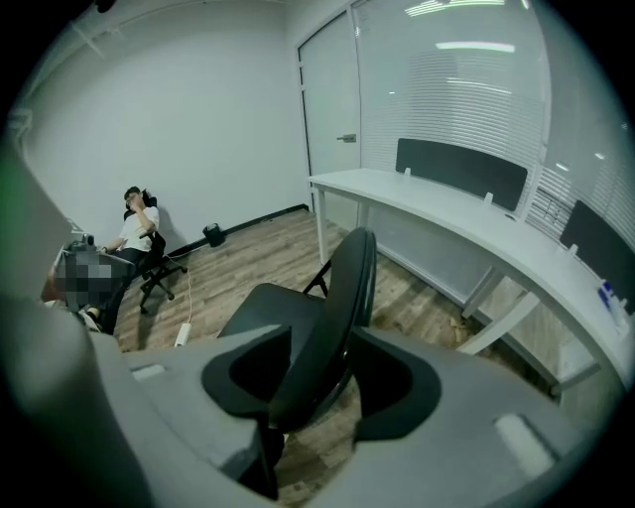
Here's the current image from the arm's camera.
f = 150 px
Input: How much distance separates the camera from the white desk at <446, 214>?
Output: 0.40 metres
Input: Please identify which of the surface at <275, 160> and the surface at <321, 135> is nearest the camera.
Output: the surface at <321, 135>
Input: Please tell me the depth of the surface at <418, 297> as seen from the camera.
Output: 1.01 metres
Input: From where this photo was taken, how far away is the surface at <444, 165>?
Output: 0.64 metres
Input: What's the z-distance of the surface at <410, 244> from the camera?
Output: 1.15 metres
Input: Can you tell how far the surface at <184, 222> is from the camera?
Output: 1.52 metres
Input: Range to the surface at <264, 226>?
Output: 2.07 metres
